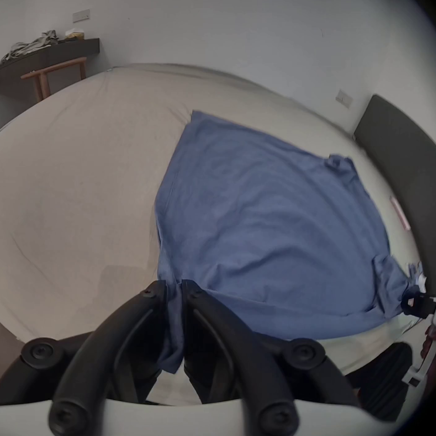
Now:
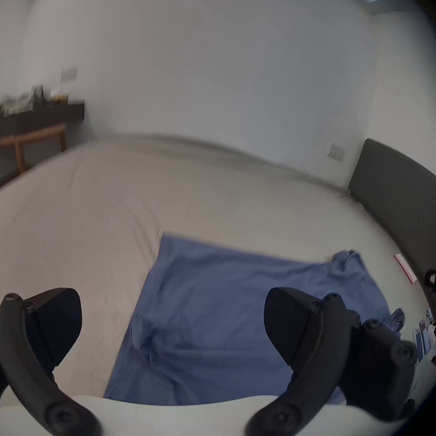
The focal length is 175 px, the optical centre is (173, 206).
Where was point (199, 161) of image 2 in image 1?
[215, 81]
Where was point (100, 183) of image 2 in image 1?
[132, 88]
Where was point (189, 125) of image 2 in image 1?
[204, 55]
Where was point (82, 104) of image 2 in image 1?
[97, 39]
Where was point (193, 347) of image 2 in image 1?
[225, 165]
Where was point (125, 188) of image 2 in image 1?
[155, 90]
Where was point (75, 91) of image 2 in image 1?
[89, 31]
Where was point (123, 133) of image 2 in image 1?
[140, 63]
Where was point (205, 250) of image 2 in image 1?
[225, 122]
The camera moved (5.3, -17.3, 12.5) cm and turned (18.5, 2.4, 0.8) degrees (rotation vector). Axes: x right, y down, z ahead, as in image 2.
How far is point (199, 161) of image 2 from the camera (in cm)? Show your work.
Match in image 1: (215, 81)
Lens distortion: too large to triangulate
Estimated depth ≈ 82.5 cm
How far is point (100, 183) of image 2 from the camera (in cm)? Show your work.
Match in image 1: (132, 88)
Lens distortion: too large to triangulate
Estimated depth ≈ 54.5 cm
